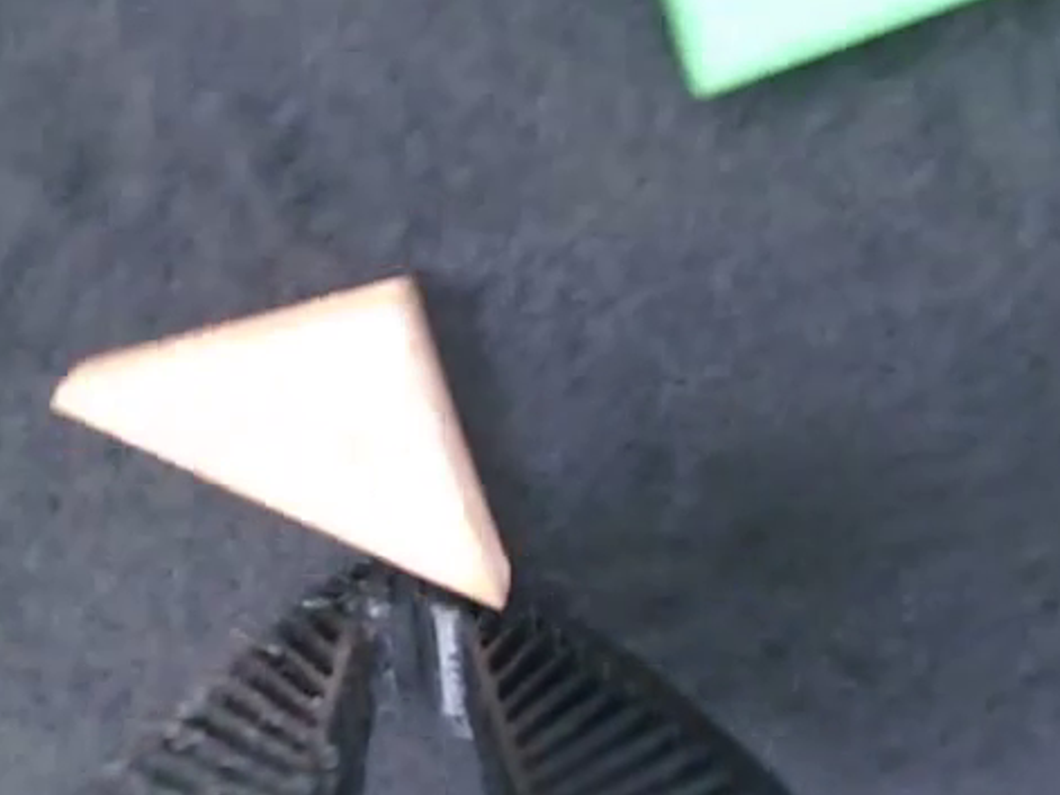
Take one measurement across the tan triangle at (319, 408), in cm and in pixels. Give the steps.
Physical size ≈ 2.4 cm
Edges: (274, 510), (377, 282)
Size in the image = √((377 − 274)² + (510 − 282)²) = 250 px
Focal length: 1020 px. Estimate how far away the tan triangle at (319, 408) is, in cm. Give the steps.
Distance = focal length × physical size / size in the image = 1020 × 2.4 / 250 = 9.8 cm
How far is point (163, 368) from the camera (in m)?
0.09
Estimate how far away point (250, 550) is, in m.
0.11
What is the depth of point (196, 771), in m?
0.09
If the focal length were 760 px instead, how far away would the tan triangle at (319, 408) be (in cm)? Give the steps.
Distance = focal length × physical size / size in the image = 760 × 2.4 / 250 = 7.3 cm
